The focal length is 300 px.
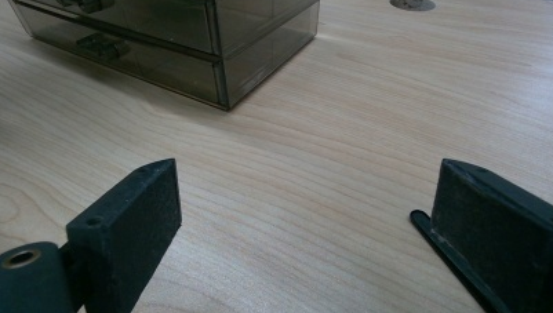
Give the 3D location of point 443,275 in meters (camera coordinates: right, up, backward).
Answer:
(0.068, -0.048, -0.120)

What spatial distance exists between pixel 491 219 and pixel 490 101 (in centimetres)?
17.0

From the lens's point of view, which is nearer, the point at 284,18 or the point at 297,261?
the point at 297,261

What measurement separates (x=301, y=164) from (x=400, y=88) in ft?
0.34

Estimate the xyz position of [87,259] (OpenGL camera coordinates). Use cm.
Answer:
(-3.7, -2.0, -5.9)

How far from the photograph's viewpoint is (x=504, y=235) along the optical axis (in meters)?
0.07

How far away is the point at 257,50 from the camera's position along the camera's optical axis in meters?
0.20

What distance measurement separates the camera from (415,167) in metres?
0.16

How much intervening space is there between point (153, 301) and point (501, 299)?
113 mm

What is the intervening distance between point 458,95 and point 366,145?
3.57 inches

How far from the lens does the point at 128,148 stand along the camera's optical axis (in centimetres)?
17.5

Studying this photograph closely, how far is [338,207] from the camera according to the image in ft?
0.47

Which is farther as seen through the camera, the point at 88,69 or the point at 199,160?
the point at 88,69

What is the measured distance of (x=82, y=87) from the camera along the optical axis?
0.22 meters

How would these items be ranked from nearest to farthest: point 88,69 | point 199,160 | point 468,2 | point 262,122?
1. point 199,160
2. point 262,122
3. point 88,69
4. point 468,2

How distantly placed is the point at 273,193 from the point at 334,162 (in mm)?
40

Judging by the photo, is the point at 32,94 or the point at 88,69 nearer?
the point at 32,94

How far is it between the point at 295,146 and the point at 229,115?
0.169 feet

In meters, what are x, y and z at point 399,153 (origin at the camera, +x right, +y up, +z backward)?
(0.069, 0.002, -0.168)

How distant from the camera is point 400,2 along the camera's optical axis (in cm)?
33.7

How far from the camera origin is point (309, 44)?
265 millimetres

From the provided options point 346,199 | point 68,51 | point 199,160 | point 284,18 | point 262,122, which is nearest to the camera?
point 346,199

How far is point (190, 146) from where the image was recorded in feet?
0.57
